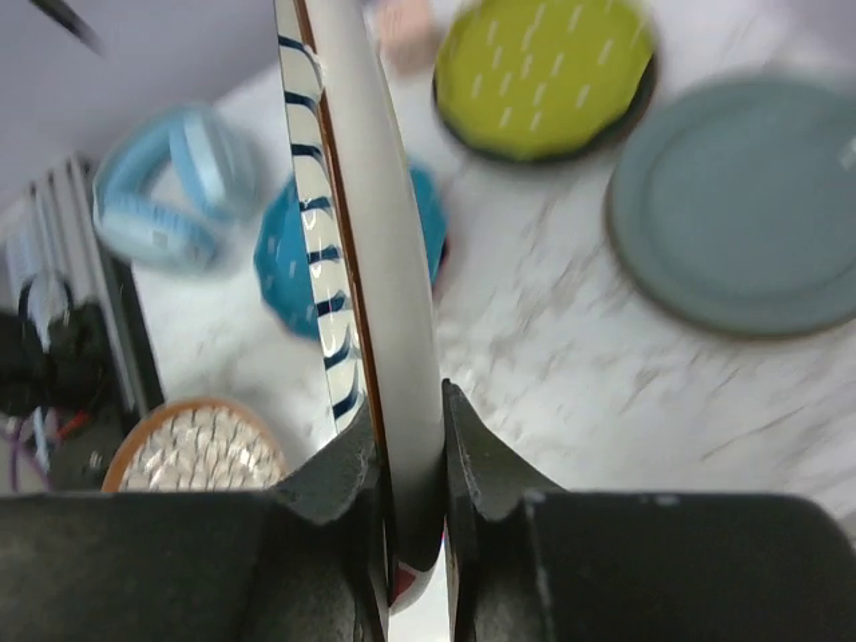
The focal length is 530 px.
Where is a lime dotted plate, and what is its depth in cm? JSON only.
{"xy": [532, 76], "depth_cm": 47.3}
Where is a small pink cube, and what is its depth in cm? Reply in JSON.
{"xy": [408, 30], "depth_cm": 51.7}
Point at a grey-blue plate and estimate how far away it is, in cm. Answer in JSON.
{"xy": [732, 203], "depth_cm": 40.2}
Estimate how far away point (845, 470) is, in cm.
36.2
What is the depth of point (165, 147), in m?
0.60
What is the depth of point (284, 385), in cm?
50.5
